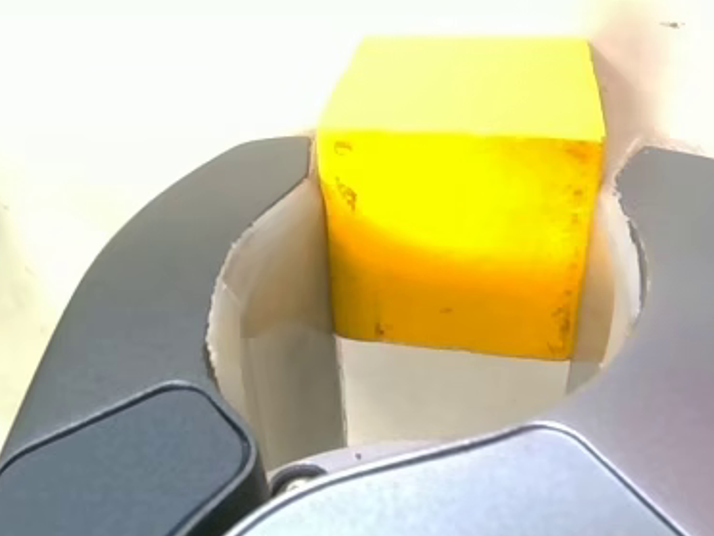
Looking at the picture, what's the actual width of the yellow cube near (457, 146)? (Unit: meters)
approx. 0.037 meters
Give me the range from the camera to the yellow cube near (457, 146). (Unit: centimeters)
approx. 10.0 centimeters
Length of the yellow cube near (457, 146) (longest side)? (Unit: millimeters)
approx. 52 millimeters
